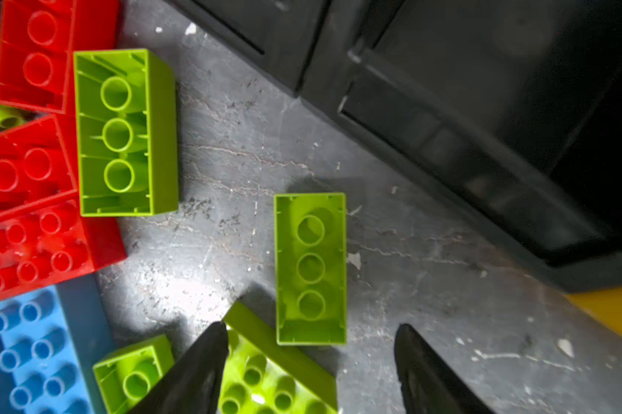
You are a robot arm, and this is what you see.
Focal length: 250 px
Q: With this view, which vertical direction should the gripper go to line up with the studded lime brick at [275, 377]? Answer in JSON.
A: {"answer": "down"}
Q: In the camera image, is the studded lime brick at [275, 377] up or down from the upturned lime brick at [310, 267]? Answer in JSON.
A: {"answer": "down"}
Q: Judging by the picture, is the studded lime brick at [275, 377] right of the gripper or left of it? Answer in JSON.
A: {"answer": "left"}
